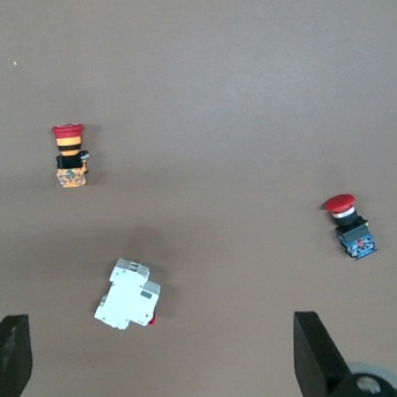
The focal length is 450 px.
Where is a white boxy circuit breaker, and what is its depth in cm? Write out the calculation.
Position in the image: (127, 295)
Edges: (119, 329), (144, 267)
Size in pixels = √((144 - 119)² + (329 - 267)²) = 67 px
Actual size ≈ 8.4 cm
Depth = focal length · actual size / size in pixels = 450 · 8.4 / 67 = 56.4 cm
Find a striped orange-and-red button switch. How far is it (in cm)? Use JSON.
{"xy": [71, 149], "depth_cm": 55.4}
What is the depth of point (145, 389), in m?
0.613
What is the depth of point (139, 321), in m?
0.566
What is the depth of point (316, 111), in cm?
57.5
